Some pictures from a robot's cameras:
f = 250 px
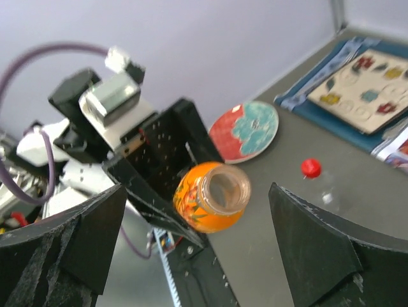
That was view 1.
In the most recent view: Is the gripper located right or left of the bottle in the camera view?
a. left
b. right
a
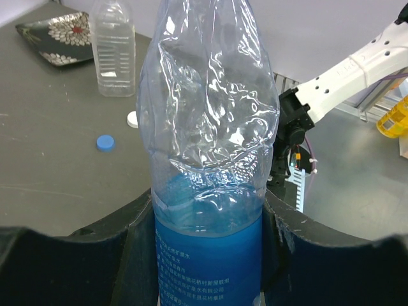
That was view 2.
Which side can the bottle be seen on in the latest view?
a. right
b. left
b
